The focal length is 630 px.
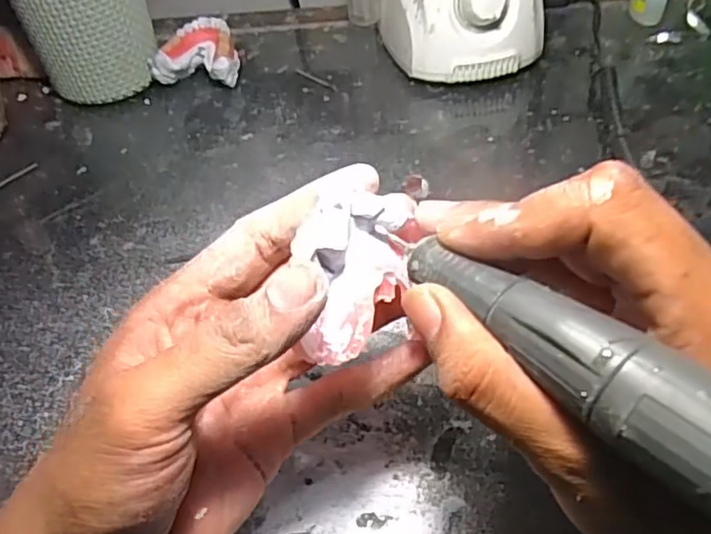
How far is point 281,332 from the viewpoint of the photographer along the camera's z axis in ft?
0.584

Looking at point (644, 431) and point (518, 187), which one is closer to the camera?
point (644, 431)

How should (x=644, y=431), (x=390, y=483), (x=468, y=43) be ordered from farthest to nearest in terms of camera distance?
1. (x=468, y=43)
2. (x=390, y=483)
3. (x=644, y=431)

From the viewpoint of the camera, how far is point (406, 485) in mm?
263

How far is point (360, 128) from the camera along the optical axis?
0.461 m

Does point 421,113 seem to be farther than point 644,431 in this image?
Yes

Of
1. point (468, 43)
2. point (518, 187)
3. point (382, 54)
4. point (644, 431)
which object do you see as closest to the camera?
point (644, 431)

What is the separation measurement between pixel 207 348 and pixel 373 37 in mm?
440

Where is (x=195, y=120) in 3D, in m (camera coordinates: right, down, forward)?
(-0.121, -0.107, 0.483)

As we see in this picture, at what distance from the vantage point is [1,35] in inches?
20.55

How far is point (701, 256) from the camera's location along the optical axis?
0.494ft

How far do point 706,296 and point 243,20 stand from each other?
0.525 m

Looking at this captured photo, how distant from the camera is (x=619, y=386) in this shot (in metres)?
0.143

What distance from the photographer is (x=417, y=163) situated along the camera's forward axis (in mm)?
426

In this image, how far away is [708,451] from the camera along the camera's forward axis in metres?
0.129

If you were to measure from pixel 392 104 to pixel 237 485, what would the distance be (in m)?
0.335

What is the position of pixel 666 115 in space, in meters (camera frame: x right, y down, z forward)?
(0.209, -0.099, 0.451)

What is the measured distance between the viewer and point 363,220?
0.706ft

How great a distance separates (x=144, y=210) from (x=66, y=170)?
3.32 inches

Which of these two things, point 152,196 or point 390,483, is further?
point 152,196

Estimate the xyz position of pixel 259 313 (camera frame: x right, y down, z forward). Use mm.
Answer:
(-28, 14, 179)

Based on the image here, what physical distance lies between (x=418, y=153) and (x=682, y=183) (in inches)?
6.39

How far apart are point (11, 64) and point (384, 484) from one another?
1.550ft
